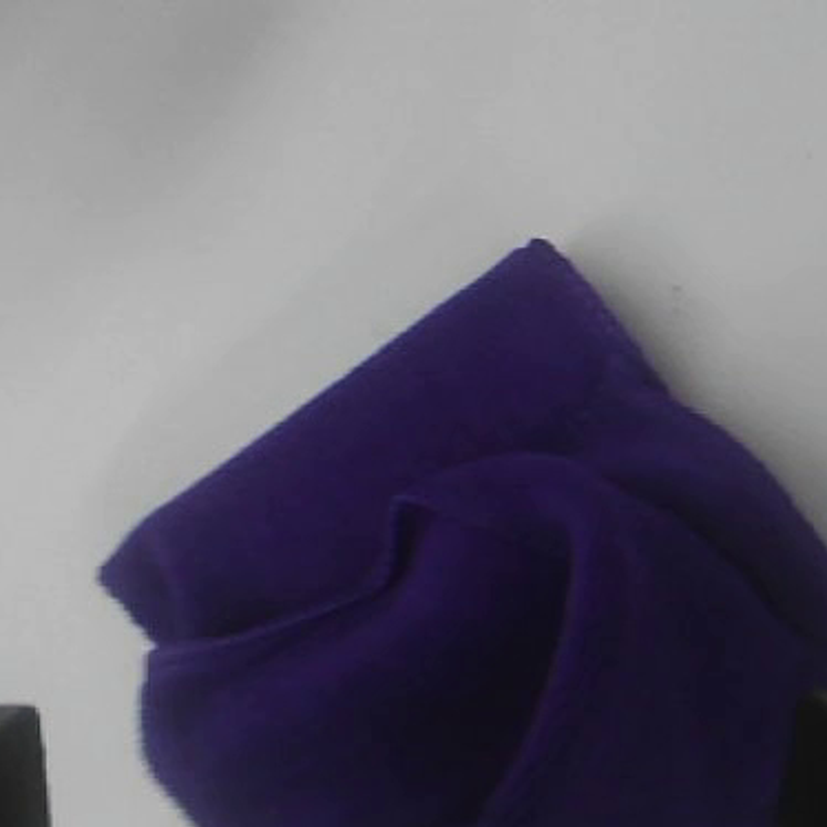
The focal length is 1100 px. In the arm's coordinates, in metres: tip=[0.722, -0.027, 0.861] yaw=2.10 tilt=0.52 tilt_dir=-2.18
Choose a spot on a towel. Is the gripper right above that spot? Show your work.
Towel: at (496, 733)
Spot straight below the gripper: (501, 713)
Gap right in the image ≈ -0.002 m
Gap up in the image ≈ -0.003 m
Image right, in the arm's axes = (cos(yaw), sin(yaw)) = (cos(2.10), sin(2.10)) = (-0.505, 0.863)
Image up, in the arm's axes = (-sin(yaw), cos(yaw)) = (-0.863, -0.505)
Move = gap right × image right + gap up × image up = -0.002 × (-0.505, 0.863) + (-0.003) × (-0.863, -0.505) = (0.004, 0.000) m
Goal = tip + move = (0.722, -0.027) + (0.004, 0.000) = (0.726, -0.027) m
Length of the move = √(0.004² + 0.000²) = 0.004 m
Lined up (within 0.02 m)? 0.004 < 0.02, so yes
